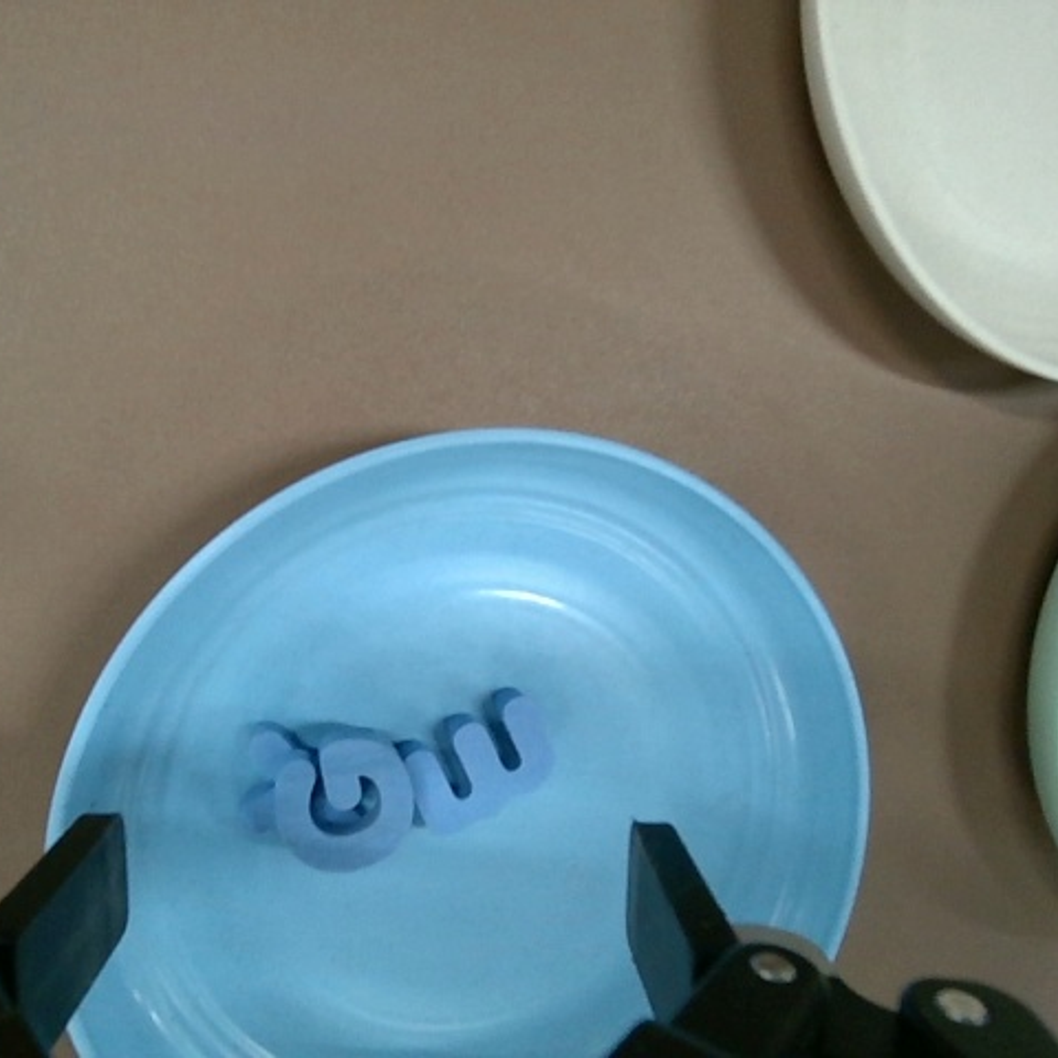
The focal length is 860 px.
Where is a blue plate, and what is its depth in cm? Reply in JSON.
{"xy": [437, 571], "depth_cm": 20.6}
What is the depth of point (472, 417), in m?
0.210
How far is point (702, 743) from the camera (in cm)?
22.8
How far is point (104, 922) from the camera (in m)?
0.141
